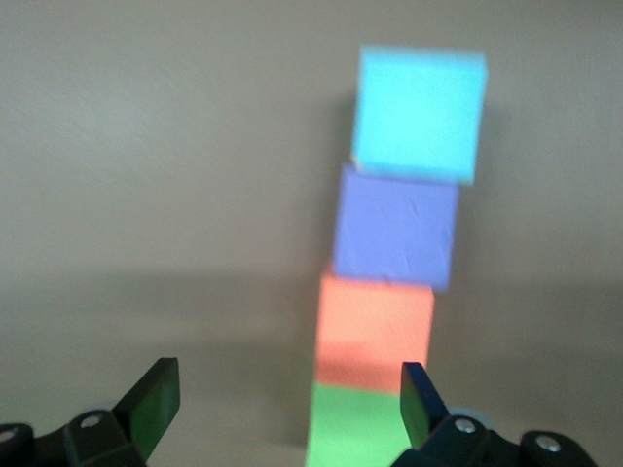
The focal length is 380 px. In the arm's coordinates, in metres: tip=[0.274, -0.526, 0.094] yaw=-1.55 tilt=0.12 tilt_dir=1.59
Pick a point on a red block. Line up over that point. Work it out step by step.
Red block: pixel (375, 325)
Where the gripper would land: (317, 312)
Gap right in the picture ≈ 0.038 m
Gap up in the picture ≈ 0.009 m, after correcting for the viewing angle (in raw pixels, the point is below the landing spot)
Picture right, in the arm's axes = (cos(yaw), sin(yaw)) = (cos(-1.55), sin(-1.55)) = (0.021, -1.000)
Picture up, in the arm's axes = (-sin(yaw), cos(yaw)) = (1.000, 0.021)
Move = gap right · picture right + gap up · picture up = 0.038 · (0.021, -1.000) + 0.009 · (1.000, 0.021) = (0.010, -0.038) m
Target = tip + move = (0.274, -0.526) + (0.010, -0.038) = (0.284, -0.564) m
Length of the move = √(0.010² + (-0.038)²) = 0.039 m
Lined up to begin with (within 0.02 m)? 0.039 ≥ 0.02, so no
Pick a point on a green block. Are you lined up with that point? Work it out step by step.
Green block: pixel (357, 430)
Where the gripper would land: (317, 312)
Gap right in the picture ≈ 0.029 m
Gap up in the picture ≈ -0.053 m
Picture right, in the arm's axes = (cos(yaw), sin(yaw)) = (cos(-1.55), sin(-1.55)) = (0.021, -1.000)
Picture up, in the arm's axes = (-sin(yaw), cos(yaw)) = (1.000, 0.021)
Move = gap right · picture right + gap up · picture up = 0.029 · (0.021, -1.000) + (-0.053) · (1.000, 0.021) = (-0.052, -0.030) m
Target = tip + move = (0.274, -0.526) + (-0.052, -0.030) = (0.222, -0.556) m
Length of the move = √((-0.052)² + (-0.030)²) = 0.060 m
Lined up (within 0.02 m)? 0.060 ≥ 0.02, so no
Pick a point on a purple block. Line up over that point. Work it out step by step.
Purple block: pixel (394, 229)
Where the gripper would land: (317, 312)
Gap right in the picture ≈ 0.049 m
Gap up in the picture ≈ 0.062 m
Picture right, in the arm's axes = (cos(yaw), sin(yaw)) = (cos(-1.55), sin(-1.55)) = (0.021, -1.000)
Picture up, in the arm's axes = (-sin(yaw), cos(yaw)) = (1.000, 0.021)
Move = gap right · picture right + gap up · picture up = 0.049 · (0.021, -1.000) + 0.062 · (1.000, 0.021) = (0.063, -0.048) m
Target = tip + move = (0.274, -0.526) + (0.063, -0.048) = (0.337, -0.574) m
Length of the move = √(0.063² + (-0.048)²) = 0.079 m
Lined up to begin with (within 0.02 m)? 0.079 ≥ 0.02, so no
